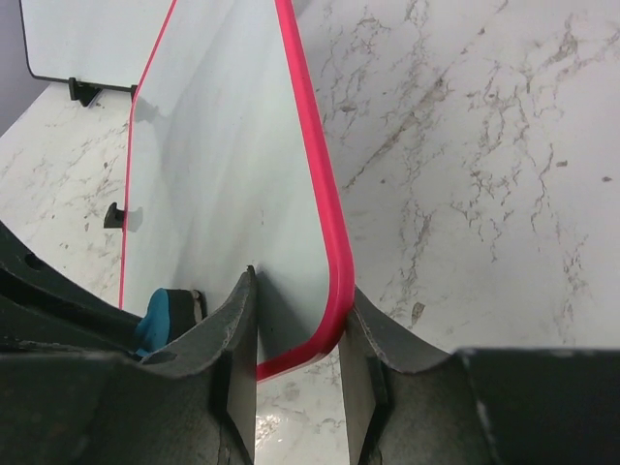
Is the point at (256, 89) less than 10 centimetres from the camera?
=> Nope.
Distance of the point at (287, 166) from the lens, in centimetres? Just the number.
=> 14.7
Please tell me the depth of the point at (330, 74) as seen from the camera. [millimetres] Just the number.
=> 384
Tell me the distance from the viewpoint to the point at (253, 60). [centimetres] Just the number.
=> 19.2
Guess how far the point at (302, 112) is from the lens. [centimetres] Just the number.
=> 14.7
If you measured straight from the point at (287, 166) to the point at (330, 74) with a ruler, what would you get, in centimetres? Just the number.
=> 27.4
